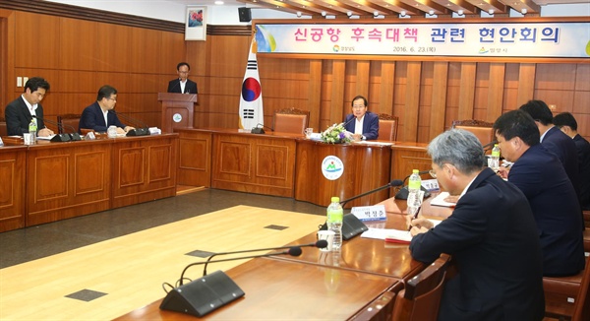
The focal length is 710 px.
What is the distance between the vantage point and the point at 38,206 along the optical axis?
667 centimetres

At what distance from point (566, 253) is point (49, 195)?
15.9 ft

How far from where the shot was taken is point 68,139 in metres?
6.99

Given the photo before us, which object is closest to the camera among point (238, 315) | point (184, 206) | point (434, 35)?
point (238, 315)

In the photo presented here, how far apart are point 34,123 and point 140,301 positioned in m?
2.97

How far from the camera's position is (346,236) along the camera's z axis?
3.47 m

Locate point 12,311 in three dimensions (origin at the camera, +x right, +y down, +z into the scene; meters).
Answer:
(-1.72, 0.92, 4.30)

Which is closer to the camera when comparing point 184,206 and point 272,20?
point 184,206

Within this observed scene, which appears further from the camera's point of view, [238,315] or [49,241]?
[49,241]

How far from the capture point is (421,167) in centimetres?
797

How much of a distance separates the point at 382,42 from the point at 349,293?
8172 millimetres

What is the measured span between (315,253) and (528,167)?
1255 millimetres

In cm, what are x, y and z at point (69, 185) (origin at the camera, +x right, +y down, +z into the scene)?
(-223, 25, 701)

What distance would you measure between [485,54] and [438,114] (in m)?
1.13

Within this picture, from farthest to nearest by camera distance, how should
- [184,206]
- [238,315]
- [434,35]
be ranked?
[434,35] > [184,206] > [238,315]

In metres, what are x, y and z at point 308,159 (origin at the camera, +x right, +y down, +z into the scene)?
(0.16, -0.02, 8.34)

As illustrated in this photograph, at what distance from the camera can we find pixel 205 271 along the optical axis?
242 centimetres

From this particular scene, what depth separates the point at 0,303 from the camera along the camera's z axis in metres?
4.45

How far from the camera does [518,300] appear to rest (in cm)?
275

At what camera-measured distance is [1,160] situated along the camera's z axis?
6199 millimetres

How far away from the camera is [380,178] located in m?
7.93

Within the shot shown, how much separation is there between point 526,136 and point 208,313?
2.17 m

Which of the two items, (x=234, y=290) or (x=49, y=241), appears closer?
(x=234, y=290)
